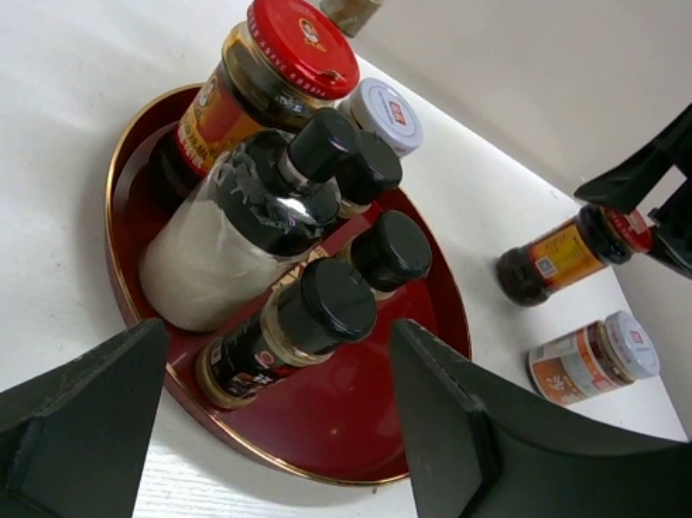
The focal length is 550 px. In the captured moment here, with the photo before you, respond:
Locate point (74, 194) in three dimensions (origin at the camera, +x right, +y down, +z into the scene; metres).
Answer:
(-0.155, -0.037, 0.300)

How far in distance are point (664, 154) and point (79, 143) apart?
443 millimetres

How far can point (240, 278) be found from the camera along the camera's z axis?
0.854 feet

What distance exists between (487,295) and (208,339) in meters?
0.34

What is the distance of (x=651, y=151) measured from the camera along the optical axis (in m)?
0.48

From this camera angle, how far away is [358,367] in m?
0.38

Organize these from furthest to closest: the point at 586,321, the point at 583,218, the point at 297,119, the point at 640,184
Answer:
the point at 586,321
the point at 583,218
the point at 640,184
the point at 297,119

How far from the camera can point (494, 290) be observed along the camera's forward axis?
580 mm

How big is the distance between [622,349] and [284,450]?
31.9 centimetres

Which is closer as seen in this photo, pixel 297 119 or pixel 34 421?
pixel 34 421

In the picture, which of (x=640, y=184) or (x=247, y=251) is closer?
(x=247, y=251)

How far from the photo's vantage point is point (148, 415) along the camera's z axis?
131 millimetres

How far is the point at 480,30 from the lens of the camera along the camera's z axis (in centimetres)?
68.3

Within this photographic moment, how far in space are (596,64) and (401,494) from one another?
62.7 centimetres

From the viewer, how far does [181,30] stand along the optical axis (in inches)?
17.47

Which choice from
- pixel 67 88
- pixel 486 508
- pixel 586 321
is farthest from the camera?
pixel 586 321

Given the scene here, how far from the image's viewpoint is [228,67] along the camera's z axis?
272 millimetres

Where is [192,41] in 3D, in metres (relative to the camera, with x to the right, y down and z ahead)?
(-0.127, -0.179, 0.446)

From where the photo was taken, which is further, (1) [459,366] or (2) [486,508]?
(1) [459,366]

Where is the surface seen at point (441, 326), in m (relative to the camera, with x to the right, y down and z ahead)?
(0.078, 0.057, 0.466)

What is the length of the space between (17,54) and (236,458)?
276 mm

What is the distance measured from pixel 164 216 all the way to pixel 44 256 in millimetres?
77

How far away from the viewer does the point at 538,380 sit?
529 mm
